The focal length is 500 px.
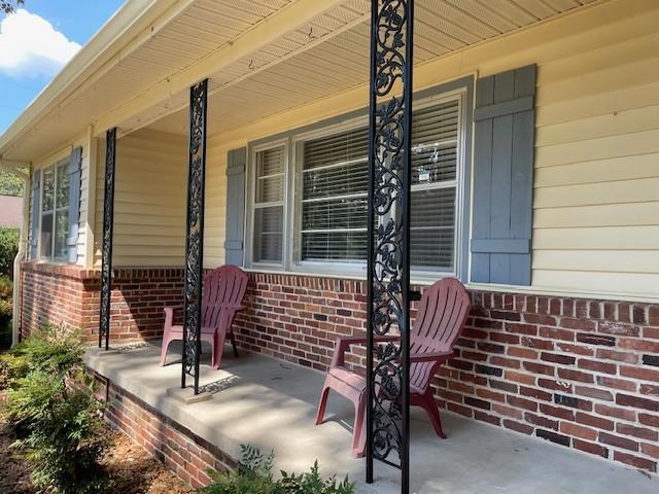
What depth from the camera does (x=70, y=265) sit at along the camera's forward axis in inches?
237

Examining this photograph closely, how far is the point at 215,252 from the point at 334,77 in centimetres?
276

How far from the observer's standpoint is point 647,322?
2.39m

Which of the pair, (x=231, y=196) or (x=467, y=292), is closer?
(x=467, y=292)

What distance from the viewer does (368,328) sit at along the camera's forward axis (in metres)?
2.21

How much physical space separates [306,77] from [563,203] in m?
2.22

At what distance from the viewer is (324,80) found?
4.03 meters

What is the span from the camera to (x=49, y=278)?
21.6 feet

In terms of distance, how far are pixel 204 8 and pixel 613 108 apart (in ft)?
7.49

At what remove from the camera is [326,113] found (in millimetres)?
4418

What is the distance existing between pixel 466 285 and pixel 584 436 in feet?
3.45

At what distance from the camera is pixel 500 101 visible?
3.04 m

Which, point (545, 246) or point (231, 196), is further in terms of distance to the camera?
point (231, 196)

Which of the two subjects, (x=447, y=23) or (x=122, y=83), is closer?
(x=447, y=23)

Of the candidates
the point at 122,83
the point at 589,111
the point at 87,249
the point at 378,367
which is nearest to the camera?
the point at 378,367

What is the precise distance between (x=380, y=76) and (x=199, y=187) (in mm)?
1858

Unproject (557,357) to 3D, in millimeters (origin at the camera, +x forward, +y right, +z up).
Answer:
(2725, 1253, -608)

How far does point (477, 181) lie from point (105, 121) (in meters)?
3.98

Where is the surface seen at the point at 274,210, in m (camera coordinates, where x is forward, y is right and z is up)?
(5.14, -0.57, 0.38)

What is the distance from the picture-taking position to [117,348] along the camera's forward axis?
5.20 meters

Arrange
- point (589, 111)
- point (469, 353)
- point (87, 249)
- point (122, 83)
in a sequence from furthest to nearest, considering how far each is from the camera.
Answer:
point (87, 249) > point (122, 83) > point (469, 353) > point (589, 111)

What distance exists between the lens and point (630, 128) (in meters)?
2.51

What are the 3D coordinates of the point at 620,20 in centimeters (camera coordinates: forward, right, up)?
(256, 150, 117)
